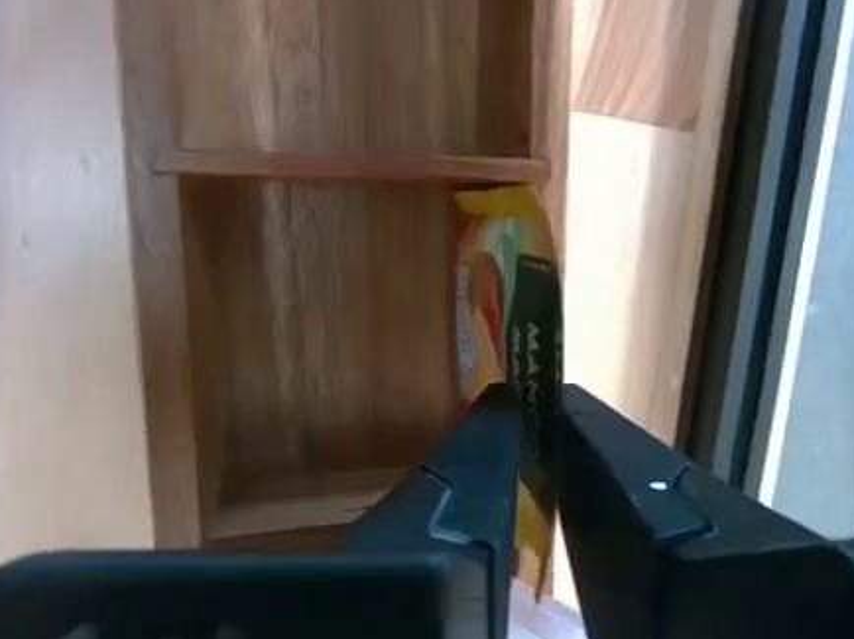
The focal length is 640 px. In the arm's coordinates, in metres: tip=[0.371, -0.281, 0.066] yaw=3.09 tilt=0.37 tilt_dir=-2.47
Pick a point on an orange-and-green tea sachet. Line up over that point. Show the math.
Orange-and-green tea sachet: at (508, 303)
Going straight down, the gripper lands at: (458, 348)
Offset right in the image ≈ -0.008 m (measured in the arm's xy plane; from this camera angle, the point appears right of the landing spot)
Offset up in the image ≈ 0.019 m
Image right, in the arm's axes = (cos(yaw), sin(yaw)) = (cos(3.09), sin(3.09)) = (-0.999, 0.052)
Image up, in the arm's axes = (-sin(yaw), cos(yaw)) = (-0.052, -0.999)
Move = offset right × image right + offset up × image up = -0.008 × (-0.999, 0.052) + 0.019 × (-0.052, -0.999) = (0.007, -0.019) m
Target = tip + move = (0.371, -0.281) + (0.007, -0.019) = (0.378, -0.300) m
Length of the move = √(0.007² + (-0.019)²) = 0.02025 m
Lined up already (within 0.02 m)? 0.02025 ≥ 0.02, so no
